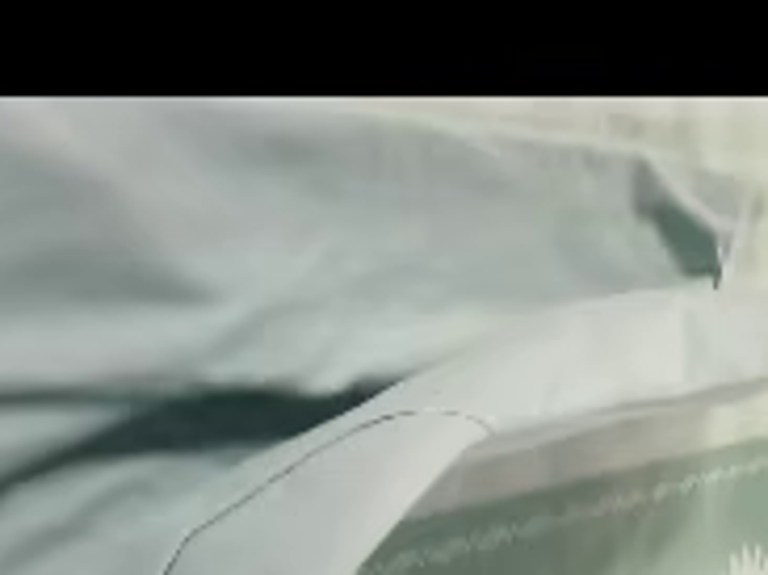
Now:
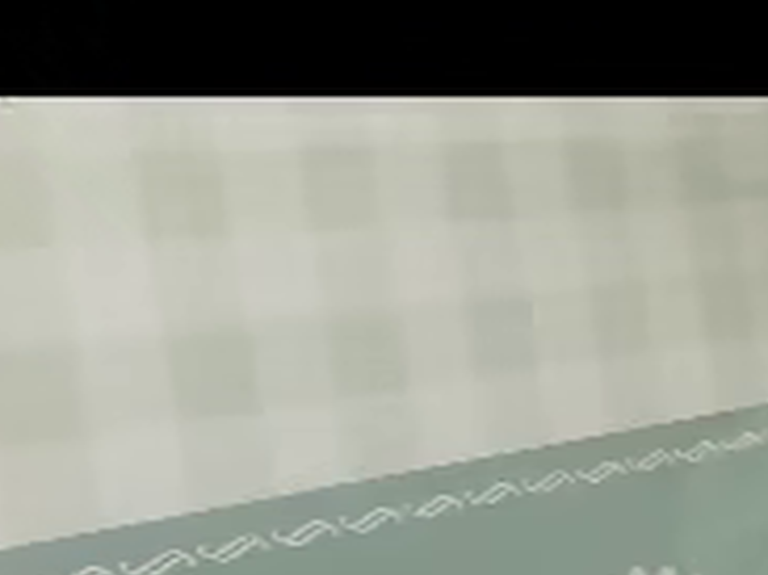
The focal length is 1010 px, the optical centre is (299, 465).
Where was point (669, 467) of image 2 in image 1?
[507, 547]
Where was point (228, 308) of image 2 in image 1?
[71, 346]
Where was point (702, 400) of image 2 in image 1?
[539, 476]
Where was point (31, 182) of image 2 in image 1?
out of view
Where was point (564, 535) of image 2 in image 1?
out of view
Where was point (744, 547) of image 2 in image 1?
out of view
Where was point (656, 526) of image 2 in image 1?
out of view
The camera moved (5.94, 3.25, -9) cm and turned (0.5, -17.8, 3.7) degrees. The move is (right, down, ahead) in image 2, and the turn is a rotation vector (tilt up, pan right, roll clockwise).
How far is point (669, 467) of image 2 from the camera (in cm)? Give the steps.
Same point in image 1: (507, 547)
Lens distortion: small
Corrected for the turn = (507, 547) rotated by (-0.5, 17.8, -3.7) degrees = (875, 540)
Shift in x = 875 - 669 = 206 px
Pixels from centre = 875 - 299 = 576 px
Depth = (focal length · move right - pixels from centre · move ahead) / shift = (1010 · 5.94 - 576 · (-9)) / 206 = (5999.4 - (-5184)) / 206 = 11183.4 / 206 = 54.3 cm
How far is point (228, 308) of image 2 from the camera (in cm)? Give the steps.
Same point in image 1: (71, 346)
Lens distortion: small
Corrected for the turn = (71, 346) rotated by (-0.5, 17.8, -3.7) degrees = (382, 362)
Shift in x = 382 - 228 = 154 px
Pixels from centre = 382 - 299 = 83 px
Depth = (focal length · move right - pixels from centre · move ahead) / shift = (1010 · 5.94 - 83 · (-9)) / 154 = (5999.4 - (-747)) / 154 = 6746.4 / 154 = 43.8 cm
